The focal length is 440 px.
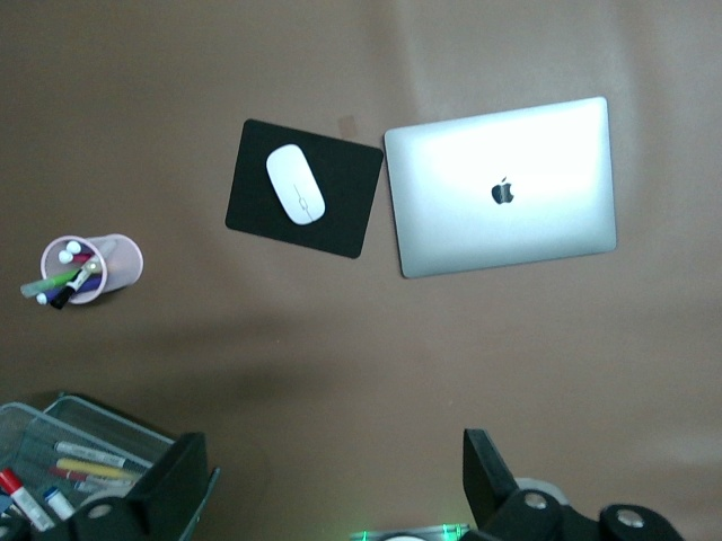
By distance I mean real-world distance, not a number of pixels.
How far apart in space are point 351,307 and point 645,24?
551mm

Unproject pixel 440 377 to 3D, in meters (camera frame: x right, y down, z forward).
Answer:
(0.115, 0.154, 0.660)

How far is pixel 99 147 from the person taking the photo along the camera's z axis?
645 mm

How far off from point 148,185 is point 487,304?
0.533m

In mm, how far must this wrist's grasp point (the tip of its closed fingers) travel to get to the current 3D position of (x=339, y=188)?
503

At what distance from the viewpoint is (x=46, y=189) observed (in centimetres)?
66.0

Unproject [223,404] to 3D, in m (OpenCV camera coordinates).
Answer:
(-0.223, 0.204, 0.690)

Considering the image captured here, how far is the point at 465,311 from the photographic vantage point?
643mm

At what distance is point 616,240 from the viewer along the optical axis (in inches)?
24.14

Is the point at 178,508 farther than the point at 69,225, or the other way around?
the point at 69,225

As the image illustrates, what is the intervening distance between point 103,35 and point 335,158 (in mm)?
378

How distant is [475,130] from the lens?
1.974 ft

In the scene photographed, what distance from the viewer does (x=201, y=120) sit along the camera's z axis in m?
0.629

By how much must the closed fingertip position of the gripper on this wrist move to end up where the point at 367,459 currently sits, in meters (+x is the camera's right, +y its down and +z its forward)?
(0.014, 0.228, 0.523)

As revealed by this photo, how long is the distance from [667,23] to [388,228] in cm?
45.3

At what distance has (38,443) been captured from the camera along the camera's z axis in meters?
0.664

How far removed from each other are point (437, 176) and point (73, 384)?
66.1 cm

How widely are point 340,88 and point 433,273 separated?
11.53 inches

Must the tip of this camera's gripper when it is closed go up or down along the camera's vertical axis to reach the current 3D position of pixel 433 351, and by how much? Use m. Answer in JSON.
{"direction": "down", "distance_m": 0.051}

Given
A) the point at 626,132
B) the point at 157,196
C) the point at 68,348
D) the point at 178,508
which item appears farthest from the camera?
the point at 68,348

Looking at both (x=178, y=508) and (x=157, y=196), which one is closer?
(x=178, y=508)

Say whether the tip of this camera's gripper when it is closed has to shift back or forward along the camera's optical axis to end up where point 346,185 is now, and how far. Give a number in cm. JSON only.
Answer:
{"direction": "forward", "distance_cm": 46.5}

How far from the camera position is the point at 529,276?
0.629 meters

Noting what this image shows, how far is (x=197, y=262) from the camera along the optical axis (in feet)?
2.166

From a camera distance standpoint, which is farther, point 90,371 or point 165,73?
point 90,371

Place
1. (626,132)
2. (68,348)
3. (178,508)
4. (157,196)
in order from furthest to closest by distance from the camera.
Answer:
(68,348), (157,196), (626,132), (178,508)

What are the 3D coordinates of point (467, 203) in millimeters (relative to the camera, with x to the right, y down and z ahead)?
(145, -101, 616)
